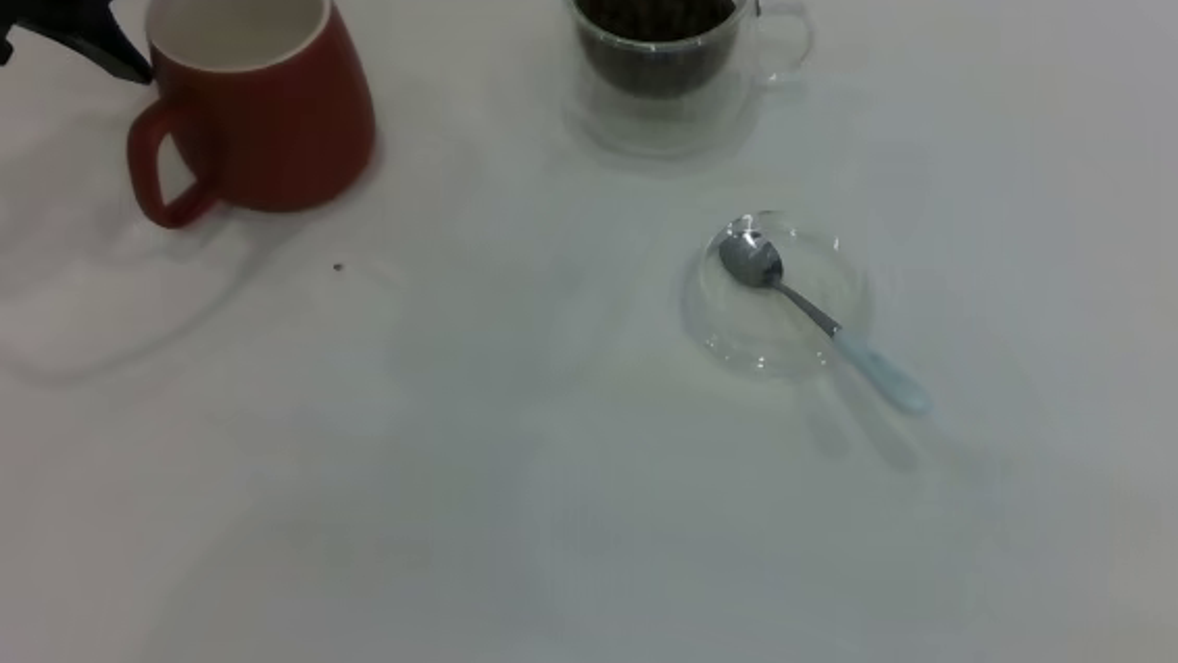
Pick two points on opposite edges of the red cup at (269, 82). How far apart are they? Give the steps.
Real span ≈ 8.7 cm
Endpoints: (158, 96), (363, 71)
Span in the image = sqrt((363 - 158)^2 + (96 - 71)^2) = 207 px
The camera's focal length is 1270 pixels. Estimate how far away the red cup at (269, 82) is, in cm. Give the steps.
Distance = focal length * real span / span in the image = 1270 * 8.7 / 207 = 53.4 cm
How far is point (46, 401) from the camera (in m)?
0.55
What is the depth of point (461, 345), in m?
0.57
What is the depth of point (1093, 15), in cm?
67.9
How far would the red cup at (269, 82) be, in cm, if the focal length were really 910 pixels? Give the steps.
Distance = focal length * real span / span in the image = 910 * 8.7 / 207 = 38.2 cm
